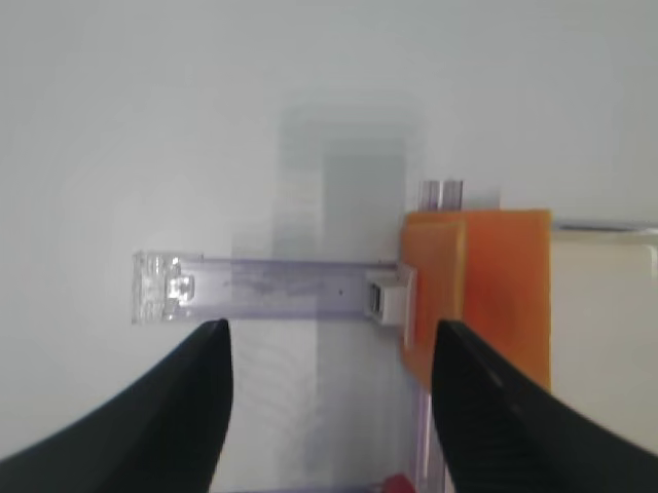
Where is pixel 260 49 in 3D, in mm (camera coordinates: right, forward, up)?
(-41, 300, 103)

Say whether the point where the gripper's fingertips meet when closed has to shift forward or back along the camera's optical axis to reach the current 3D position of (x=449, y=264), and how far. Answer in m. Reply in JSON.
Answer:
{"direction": "forward", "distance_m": 0.103}

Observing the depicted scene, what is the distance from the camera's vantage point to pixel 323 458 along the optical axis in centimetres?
31.3

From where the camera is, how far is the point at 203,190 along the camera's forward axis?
298 mm

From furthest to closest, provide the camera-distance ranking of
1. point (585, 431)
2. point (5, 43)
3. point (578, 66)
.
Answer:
1. point (578, 66)
2. point (5, 43)
3. point (585, 431)

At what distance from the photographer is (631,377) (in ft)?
1.104

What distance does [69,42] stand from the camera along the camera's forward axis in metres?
0.287

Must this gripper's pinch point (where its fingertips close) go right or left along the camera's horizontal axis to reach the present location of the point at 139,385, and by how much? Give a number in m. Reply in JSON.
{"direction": "left", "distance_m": 0.034}

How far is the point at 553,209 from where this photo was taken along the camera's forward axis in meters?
0.325

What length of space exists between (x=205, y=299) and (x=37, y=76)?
0.515 feet

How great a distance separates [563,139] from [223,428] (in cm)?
29.0

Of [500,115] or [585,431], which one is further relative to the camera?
[500,115]

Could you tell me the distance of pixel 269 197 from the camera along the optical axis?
303 millimetres

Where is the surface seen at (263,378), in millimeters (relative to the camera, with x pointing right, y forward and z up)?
(-40, 306, -94)

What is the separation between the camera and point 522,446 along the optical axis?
2.76 inches

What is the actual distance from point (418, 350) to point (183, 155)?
6.81 inches

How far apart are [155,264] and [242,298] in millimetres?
54

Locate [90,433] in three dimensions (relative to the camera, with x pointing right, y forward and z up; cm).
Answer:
(-3.4, 7.2, -3.0)

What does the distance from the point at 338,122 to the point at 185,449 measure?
0.242 metres

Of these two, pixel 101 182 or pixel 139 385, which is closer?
pixel 139 385

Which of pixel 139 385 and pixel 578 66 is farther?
pixel 578 66

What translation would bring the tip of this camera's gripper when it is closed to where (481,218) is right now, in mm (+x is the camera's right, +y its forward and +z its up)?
(75, 131, 31)

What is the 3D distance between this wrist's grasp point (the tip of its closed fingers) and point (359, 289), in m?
0.190

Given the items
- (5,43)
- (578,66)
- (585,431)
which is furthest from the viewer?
(578,66)

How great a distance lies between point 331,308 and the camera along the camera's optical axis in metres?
0.309

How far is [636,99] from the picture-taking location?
326 millimetres

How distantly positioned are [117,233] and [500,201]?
0.765 feet
